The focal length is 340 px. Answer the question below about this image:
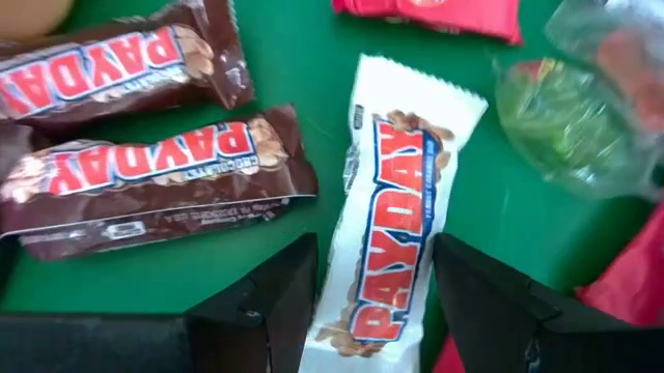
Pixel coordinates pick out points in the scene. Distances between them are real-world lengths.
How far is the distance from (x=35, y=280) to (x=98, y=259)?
0.02 m

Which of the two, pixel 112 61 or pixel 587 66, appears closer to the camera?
pixel 112 61

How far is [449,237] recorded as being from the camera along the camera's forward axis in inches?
3.88

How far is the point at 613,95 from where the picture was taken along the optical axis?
0.13m

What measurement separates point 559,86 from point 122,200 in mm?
146

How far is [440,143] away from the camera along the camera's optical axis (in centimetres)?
10.7

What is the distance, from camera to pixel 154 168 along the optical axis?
3.76 inches

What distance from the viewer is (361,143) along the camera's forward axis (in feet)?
0.34

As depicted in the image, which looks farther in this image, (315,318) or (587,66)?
(587,66)

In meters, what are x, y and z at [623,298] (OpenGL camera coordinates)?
(0.092, -0.035, -0.106)

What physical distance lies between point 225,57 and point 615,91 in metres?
0.14

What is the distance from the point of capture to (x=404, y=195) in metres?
0.10

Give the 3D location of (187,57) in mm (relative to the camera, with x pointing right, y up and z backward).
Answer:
(-47, 42, -107)

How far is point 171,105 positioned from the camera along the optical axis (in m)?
0.11

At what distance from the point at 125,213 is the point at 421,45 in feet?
0.39

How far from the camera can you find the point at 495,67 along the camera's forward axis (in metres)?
0.13

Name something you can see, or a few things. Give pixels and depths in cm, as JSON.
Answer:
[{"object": "white PAYDAY bar", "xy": [407, 192], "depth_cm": 10.1}]
